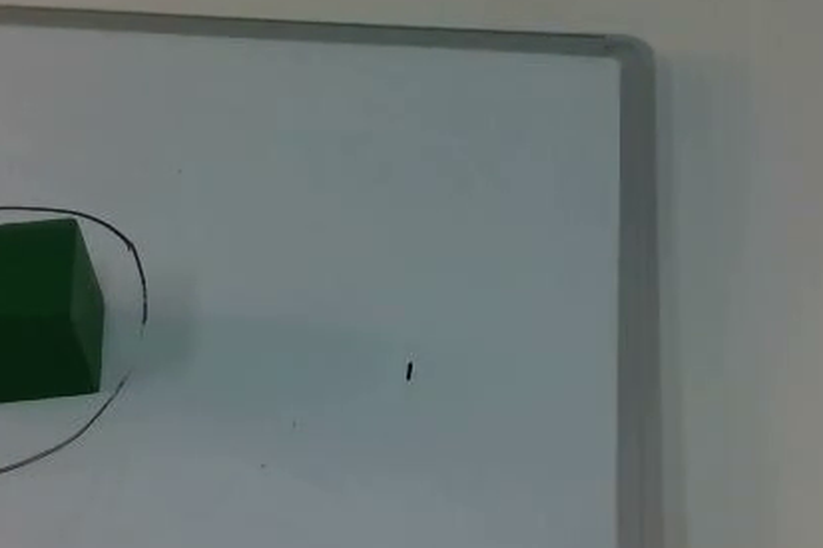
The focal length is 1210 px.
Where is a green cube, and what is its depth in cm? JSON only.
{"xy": [16, 321], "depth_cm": 43.8}
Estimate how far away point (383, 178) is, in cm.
55.0
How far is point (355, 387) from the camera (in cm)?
47.4
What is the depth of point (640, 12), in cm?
63.0
